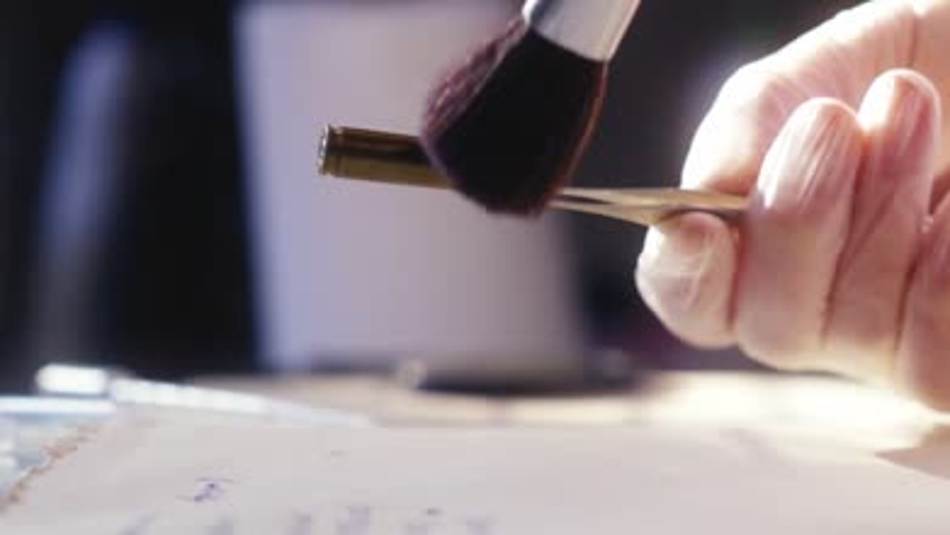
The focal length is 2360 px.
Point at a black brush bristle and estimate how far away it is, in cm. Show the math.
Position in the image: (513, 120)
Opposite edges: (457, 188), (572, 52)
Apparent size = sqrt((572 - 457)^2 + (188 - 52)^2) = 178 px
Real size ≈ 3.1 cm
Depth = focal length * real size / apparent size = 2360 * 3.1 / 178 = 41.1 cm
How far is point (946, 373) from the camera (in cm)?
48.8
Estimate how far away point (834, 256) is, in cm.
48.5
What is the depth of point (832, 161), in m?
0.473
